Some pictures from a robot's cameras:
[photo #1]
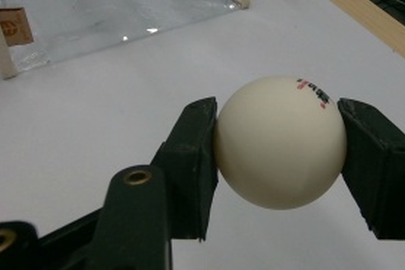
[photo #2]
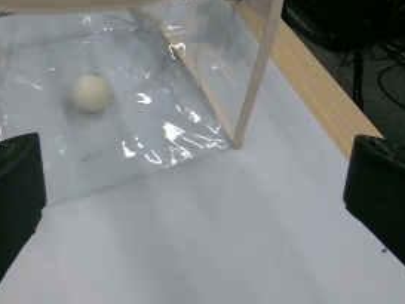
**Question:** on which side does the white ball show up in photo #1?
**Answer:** right

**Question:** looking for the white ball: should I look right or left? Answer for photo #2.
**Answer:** left

